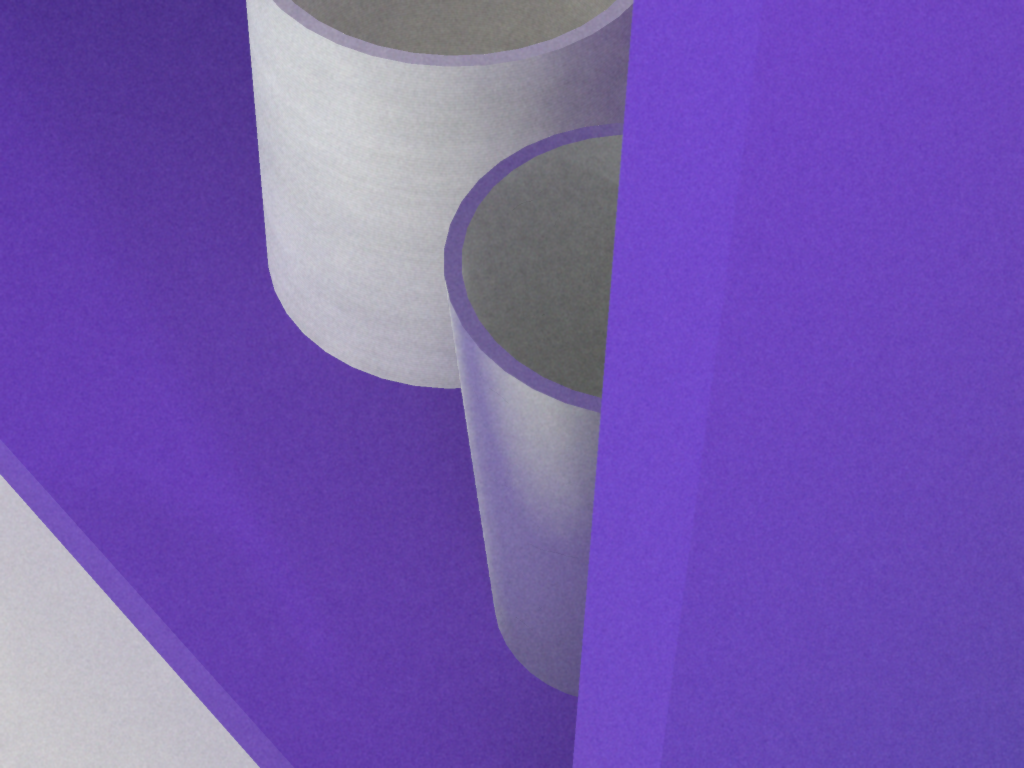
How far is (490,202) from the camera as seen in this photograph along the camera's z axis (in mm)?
405

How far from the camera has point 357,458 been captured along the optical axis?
1.611ft

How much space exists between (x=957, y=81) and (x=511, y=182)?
16.9 cm

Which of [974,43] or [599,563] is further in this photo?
[599,563]

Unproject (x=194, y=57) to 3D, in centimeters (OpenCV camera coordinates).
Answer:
(-7.6, -7.8, 56.8)

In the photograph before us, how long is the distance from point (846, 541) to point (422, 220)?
17.9 centimetres

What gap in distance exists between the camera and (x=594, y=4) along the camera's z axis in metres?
0.507

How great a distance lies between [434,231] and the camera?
467 mm

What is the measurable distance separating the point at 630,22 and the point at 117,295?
5.44 inches

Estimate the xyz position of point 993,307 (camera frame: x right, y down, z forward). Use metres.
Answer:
(0.059, -0.009, 0.290)

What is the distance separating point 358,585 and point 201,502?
3.8cm

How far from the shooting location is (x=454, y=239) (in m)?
0.396

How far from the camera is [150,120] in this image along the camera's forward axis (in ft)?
1.818

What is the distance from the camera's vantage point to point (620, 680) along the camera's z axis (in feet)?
1.007

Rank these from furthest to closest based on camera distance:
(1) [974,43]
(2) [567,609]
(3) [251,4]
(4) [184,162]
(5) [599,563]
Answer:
(4) [184,162] > (3) [251,4] > (2) [567,609] > (5) [599,563] > (1) [974,43]

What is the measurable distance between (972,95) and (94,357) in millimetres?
293

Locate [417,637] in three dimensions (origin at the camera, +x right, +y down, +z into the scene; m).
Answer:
(-0.018, 0.049, 0.463)

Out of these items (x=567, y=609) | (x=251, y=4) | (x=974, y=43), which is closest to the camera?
(x=974, y=43)

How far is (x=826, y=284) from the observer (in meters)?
0.255

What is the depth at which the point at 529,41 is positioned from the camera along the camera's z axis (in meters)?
0.529

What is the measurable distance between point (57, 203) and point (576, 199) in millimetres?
163

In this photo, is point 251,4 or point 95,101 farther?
point 95,101
